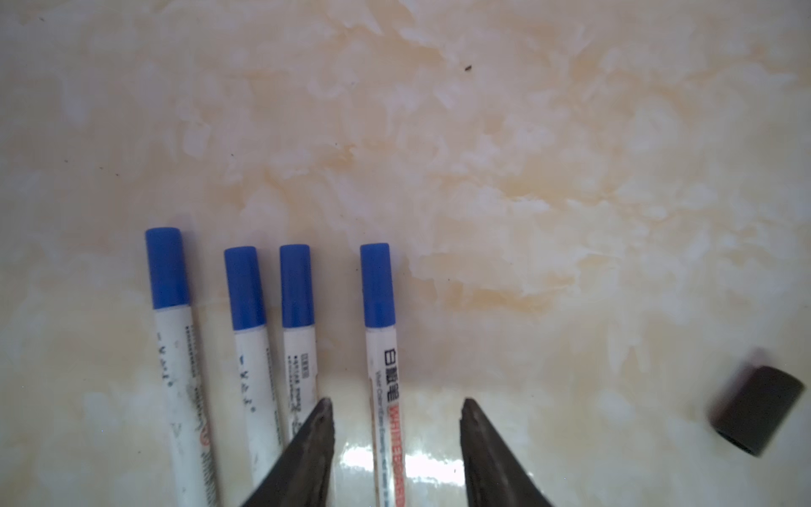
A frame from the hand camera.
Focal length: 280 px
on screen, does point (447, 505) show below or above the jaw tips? below
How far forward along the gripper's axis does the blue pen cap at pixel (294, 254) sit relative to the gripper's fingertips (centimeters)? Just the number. 5.1
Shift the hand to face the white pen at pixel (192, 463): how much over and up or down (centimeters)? left: 8.6 / down: 4.3
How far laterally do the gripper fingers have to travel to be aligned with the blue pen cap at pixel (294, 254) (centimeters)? left: 4.3
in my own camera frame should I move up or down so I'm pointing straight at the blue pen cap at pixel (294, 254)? up
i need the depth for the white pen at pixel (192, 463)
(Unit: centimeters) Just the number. 12.2
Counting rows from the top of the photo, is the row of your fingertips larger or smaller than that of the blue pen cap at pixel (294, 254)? larger
